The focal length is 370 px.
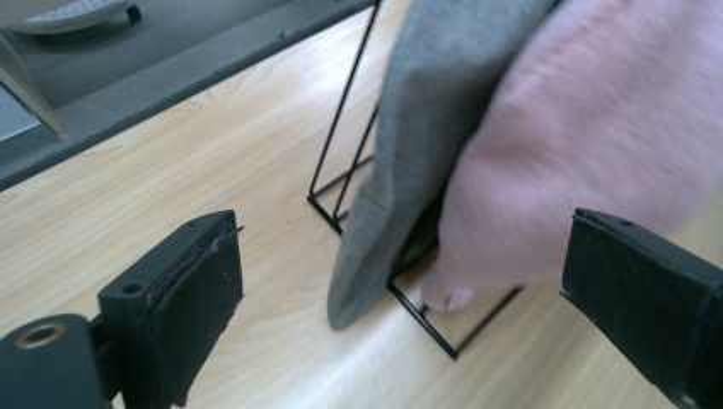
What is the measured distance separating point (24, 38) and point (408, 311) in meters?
1.91

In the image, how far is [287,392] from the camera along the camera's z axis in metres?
0.22

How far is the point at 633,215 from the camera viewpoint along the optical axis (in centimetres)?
10.8

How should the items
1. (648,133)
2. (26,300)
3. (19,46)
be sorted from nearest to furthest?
(648,133)
(26,300)
(19,46)

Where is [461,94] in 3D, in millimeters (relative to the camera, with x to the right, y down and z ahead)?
(39, -44, 147)

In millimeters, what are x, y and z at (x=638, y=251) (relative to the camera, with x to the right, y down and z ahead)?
(55, 9, 73)

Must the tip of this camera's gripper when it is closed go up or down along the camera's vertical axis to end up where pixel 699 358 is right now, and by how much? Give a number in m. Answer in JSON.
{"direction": "down", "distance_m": 0.018}

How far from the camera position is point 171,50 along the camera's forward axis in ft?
4.52

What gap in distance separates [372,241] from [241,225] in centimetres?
14.5

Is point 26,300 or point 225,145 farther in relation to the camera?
point 225,145

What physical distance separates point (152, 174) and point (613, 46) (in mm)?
330

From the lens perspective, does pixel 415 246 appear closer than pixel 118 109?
Yes

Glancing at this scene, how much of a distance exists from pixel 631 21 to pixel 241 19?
163.5 centimetres

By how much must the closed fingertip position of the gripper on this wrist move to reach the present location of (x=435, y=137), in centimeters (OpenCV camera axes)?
(2.2, -3.6, 4.4)

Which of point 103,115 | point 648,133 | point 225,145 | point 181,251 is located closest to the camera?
point 181,251

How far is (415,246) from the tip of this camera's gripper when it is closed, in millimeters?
160

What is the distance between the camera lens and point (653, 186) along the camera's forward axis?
0.11 meters

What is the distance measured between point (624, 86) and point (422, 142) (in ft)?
0.23

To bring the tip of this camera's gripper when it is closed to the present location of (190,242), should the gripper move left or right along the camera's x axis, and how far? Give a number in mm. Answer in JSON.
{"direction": "left", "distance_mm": 45}

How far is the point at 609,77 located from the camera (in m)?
0.11

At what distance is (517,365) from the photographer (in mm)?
229

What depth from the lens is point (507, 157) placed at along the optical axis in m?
0.14

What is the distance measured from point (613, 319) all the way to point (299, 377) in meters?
0.19

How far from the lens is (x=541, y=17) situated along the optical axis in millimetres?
150

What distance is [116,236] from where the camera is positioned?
11.19 inches

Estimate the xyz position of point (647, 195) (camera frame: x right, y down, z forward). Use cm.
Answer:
(8.5, -0.3, 11.0)

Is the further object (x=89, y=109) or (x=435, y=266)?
(x=89, y=109)
